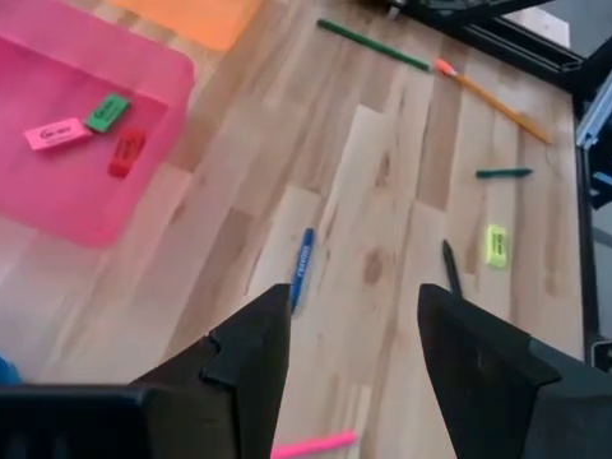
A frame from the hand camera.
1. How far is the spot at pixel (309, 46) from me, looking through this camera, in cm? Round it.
The depth is 52 cm.
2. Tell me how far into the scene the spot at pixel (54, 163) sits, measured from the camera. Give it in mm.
I'd estimate 377 mm.
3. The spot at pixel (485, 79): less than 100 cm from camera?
Yes
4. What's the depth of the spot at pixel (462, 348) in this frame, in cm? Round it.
8 cm from the camera.
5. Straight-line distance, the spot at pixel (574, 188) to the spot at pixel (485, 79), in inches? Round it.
It comes to 8 in.
